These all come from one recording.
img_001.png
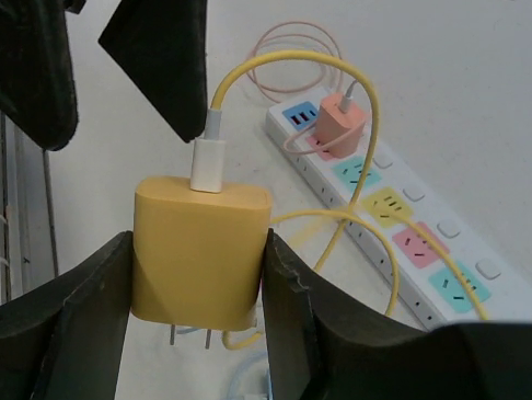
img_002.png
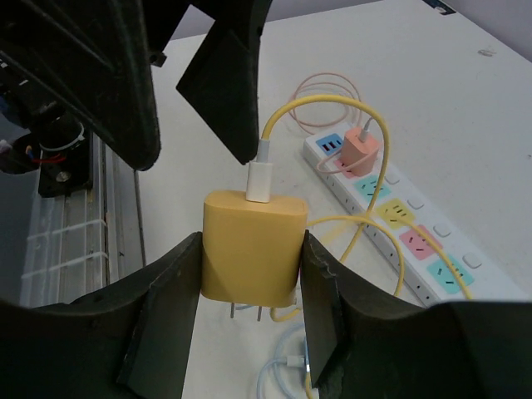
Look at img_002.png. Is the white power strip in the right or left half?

right

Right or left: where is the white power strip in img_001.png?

right

